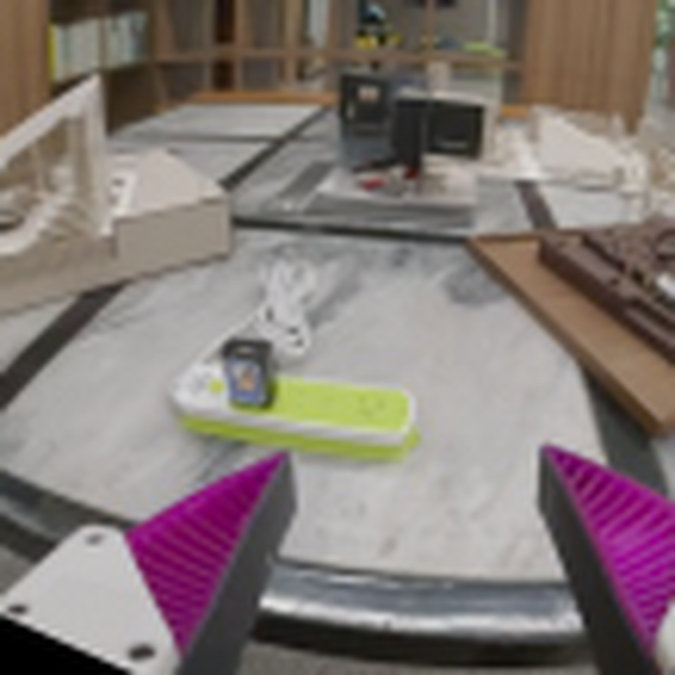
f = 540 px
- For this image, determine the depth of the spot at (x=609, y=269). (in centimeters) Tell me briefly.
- About 63.2 cm.
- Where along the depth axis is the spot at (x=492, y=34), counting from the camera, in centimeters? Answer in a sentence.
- That's 579.9 cm.
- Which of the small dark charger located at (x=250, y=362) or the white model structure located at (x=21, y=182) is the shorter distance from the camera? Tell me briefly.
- The small dark charger, I think.
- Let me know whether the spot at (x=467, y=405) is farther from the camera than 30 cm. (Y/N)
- Y
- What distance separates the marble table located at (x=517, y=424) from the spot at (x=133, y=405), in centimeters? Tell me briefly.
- About 34.4 cm apart.
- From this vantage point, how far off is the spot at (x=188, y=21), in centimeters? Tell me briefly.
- Roughly 311.9 cm from the viewpoint.
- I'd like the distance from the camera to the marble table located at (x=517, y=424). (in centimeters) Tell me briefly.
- About 45.5 cm from the camera.
